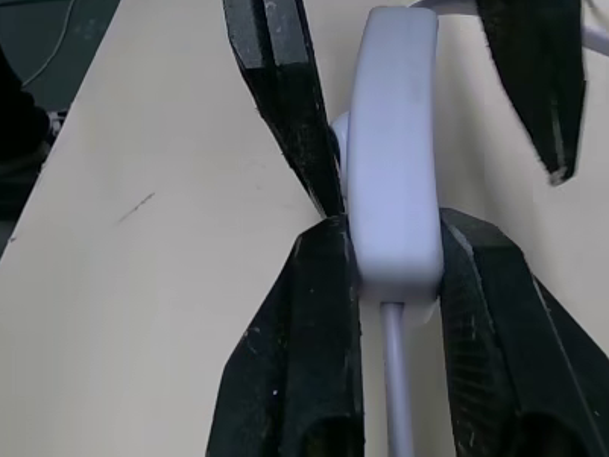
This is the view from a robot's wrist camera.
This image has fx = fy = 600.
Which is closer to the camera if you compare the surface at column 307, row 120 and the switch @ column 395, row 138?
A: the surface at column 307, row 120
B: the switch @ column 395, row 138
-> B
Estimate how far from the lens the surface at column 126, row 79 is.
A: 264 mm
B: 534 mm
-> A
Which of the two, the surface at column 555, row 302 or the surface at column 6, row 418, is further from the camera?
A: the surface at column 555, row 302
B: the surface at column 6, row 418
-> B
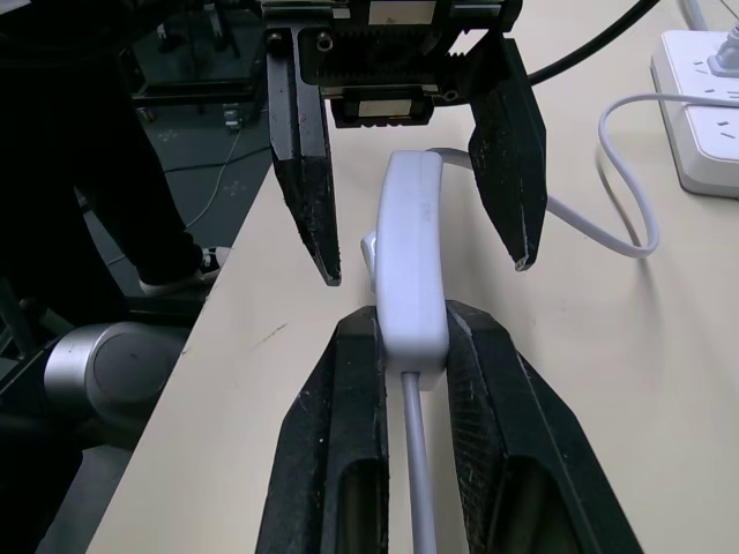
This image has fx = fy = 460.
Which is closer to the camera if you compare the surface at column 703, row 170 and the white switch @ column 412, row 248?
A: the surface at column 703, row 170
B: the white switch @ column 412, row 248
-> B
Estimate how far from the lens the surface at column 514, row 286 is.
A: 236 mm
B: 153 mm
C: 99 mm
D: 64 mm
-> A
Which of the two, the surface at column 632, row 284 or the surface at column 355, row 28, is further from the camera?
A: the surface at column 632, row 284
B: the surface at column 355, row 28
-> A
